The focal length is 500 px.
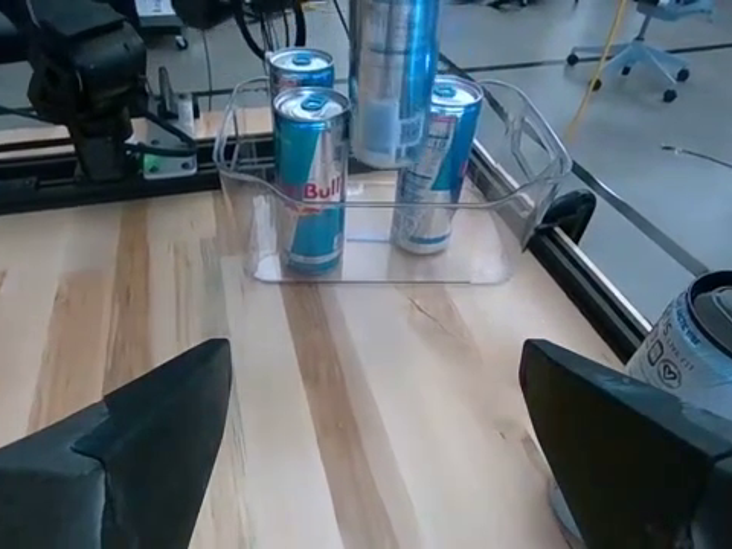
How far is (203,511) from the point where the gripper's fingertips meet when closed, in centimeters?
21.3

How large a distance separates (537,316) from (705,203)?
2141 mm

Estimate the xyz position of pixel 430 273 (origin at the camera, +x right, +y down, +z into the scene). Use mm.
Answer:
(53, -1, 421)

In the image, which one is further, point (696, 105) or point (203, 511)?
point (696, 105)

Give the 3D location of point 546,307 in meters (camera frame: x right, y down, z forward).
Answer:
(0.142, 0.026, 0.404)

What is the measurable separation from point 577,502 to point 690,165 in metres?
2.72

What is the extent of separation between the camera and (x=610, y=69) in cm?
306.5

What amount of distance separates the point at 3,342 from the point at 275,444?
217 millimetres

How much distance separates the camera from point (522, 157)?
0.45 meters

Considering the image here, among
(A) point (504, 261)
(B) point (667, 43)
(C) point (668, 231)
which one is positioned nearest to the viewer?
(A) point (504, 261)

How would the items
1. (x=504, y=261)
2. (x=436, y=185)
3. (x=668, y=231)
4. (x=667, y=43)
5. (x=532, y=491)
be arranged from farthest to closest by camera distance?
(x=667, y=43), (x=668, y=231), (x=504, y=261), (x=436, y=185), (x=532, y=491)

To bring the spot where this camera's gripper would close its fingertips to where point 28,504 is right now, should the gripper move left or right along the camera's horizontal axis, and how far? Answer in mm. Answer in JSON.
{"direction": "left", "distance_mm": 34}

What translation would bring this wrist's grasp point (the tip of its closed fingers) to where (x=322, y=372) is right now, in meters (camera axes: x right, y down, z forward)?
(-0.033, 0.049, 0.232)

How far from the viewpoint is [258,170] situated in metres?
0.50

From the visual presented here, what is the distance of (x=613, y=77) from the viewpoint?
3097 mm

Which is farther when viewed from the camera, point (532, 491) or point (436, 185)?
point (436, 185)

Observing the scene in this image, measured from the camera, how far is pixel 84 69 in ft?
1.22

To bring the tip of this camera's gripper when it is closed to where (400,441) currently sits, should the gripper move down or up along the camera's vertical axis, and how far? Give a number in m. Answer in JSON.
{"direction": "down", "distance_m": 0.084}

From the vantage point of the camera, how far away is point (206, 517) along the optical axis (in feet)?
0.86

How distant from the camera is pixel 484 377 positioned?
0.35m

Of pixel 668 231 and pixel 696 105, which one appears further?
pixel 696 105

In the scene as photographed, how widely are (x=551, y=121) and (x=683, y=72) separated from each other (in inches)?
40.61

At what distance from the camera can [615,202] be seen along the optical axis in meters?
2.08

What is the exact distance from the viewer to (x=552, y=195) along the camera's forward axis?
1.257 feet

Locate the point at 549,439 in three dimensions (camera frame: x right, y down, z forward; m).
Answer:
(0.035, 0.031, 0.096)

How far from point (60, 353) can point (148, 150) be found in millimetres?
229

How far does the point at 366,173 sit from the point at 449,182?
0.17m
